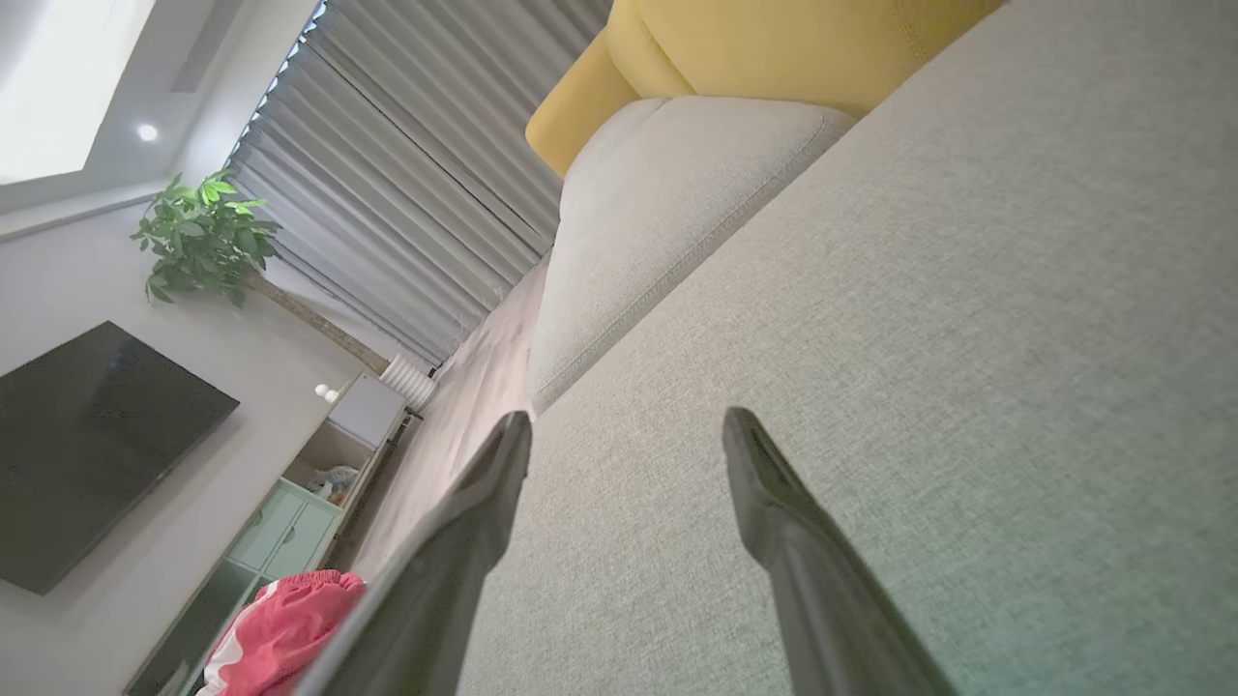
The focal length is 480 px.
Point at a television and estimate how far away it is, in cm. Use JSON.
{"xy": [86, 453], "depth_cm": 185.8}
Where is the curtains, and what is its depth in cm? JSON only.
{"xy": [417, 185], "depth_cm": 343.1}
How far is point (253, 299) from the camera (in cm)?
314.6
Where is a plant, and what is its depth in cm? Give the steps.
Position in the image: (198, 237)
Opposite edges: (202, 293), (208, 176)
Apparent size = sqrt((208 - 202)^2 + (293 - 176)^2) = 117 px
Actual size ≈ 70.2 cm
Distance = focal length * actual size / apparent size = 480 * 70.2 / 117 = 288.0 cm
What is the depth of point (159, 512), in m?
2.004
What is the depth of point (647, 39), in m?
1.416
